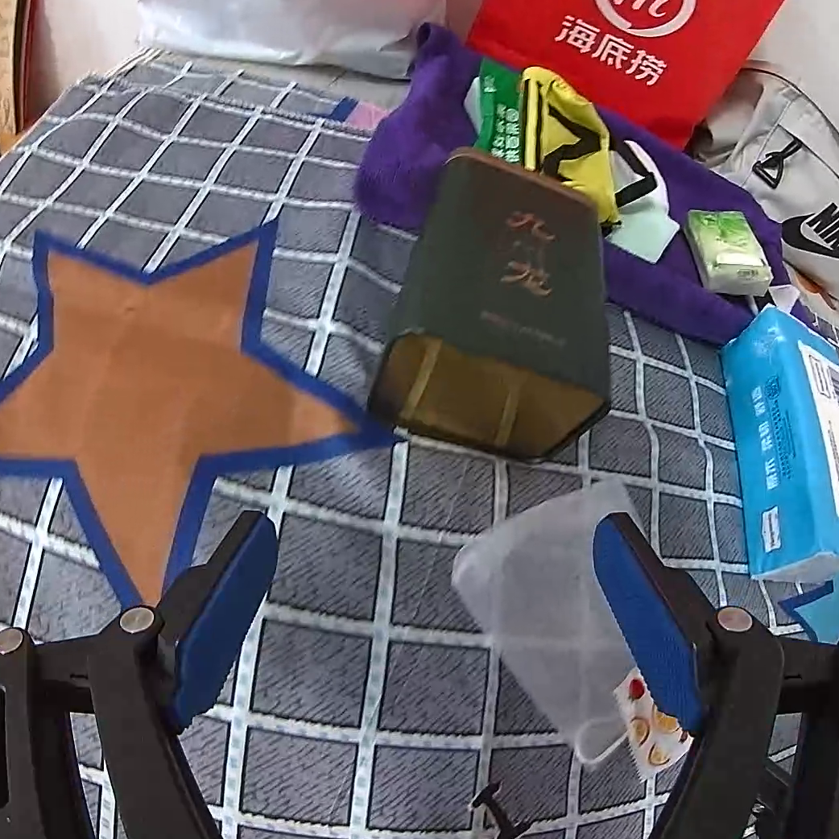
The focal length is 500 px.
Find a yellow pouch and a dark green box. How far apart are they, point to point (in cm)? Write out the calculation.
Yellow pouch: pixel (565, 144), depth ≈ 27.7 cm
Dark green box: pixel (501, 313), depth ≈ 16.3 cm
Difference across the image ≈ 14.1 cm
Depth difference = 27.7 - 16.3 = 11.4 cm
Distance = √(difference across the image² + depth difference²) = √(14.1² + 11.4²) = 18.1 cm
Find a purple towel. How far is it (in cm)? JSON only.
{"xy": [404, 152], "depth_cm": 22.3}
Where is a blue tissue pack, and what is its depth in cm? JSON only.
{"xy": [799, 442], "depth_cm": 20.9}
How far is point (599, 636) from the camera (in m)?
0.179
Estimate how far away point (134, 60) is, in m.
0.277
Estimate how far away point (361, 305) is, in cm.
22.0
